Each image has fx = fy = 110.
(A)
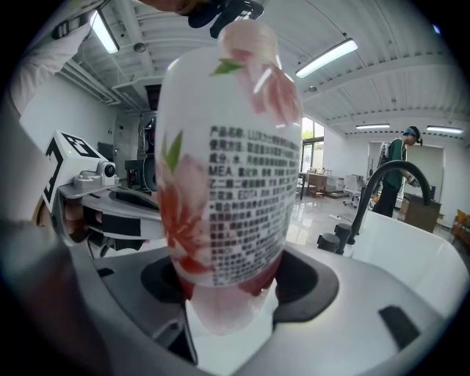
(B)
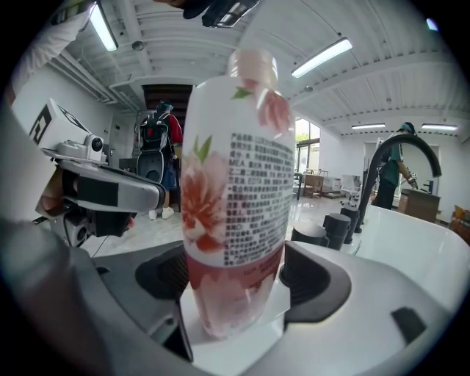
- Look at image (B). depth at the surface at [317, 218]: 1.87 m
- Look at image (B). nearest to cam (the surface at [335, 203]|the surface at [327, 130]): the surface at [335, 203]
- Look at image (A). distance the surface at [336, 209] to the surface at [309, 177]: 1.69 m
